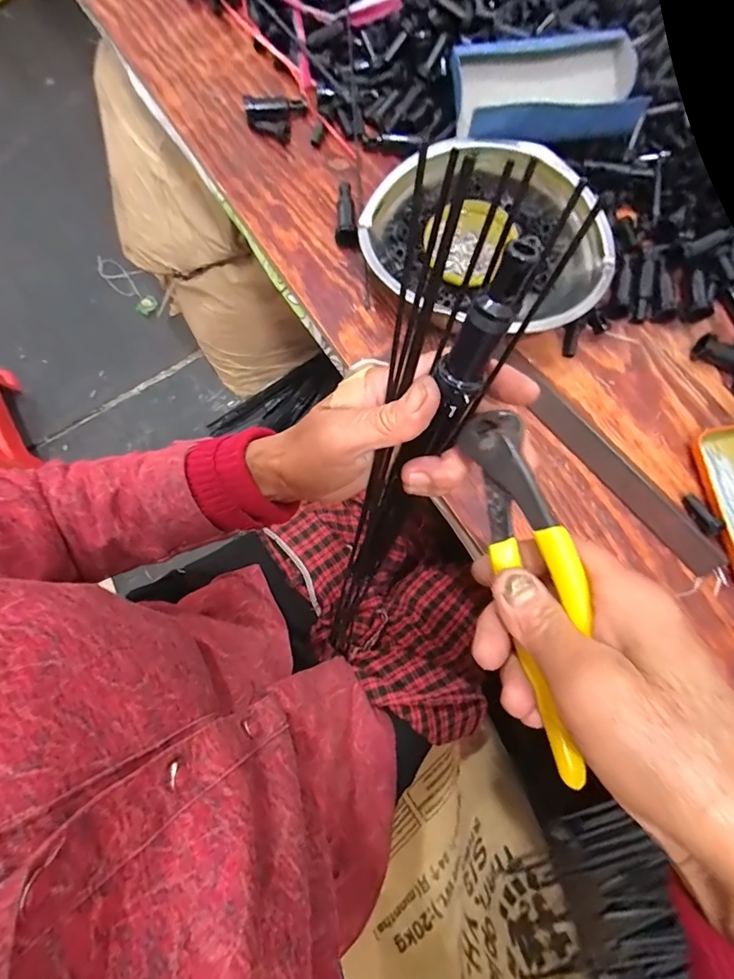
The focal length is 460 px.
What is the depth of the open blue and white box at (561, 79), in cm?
43.1
